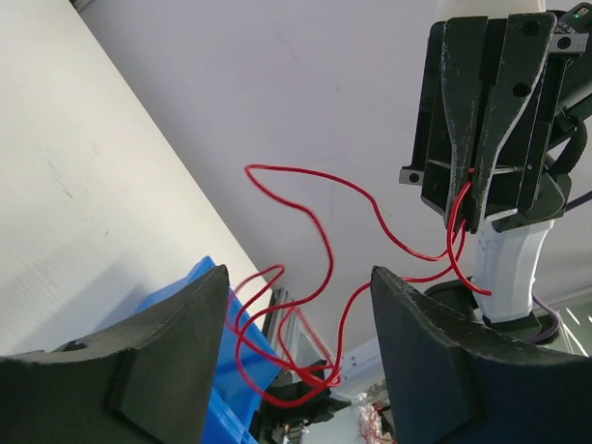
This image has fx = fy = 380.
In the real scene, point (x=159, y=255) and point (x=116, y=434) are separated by 22.0 inches, point to point.
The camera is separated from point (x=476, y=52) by 7.7 inches.
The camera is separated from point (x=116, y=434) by 2.5 inches.
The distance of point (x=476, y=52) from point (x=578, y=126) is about 6.1 inches.
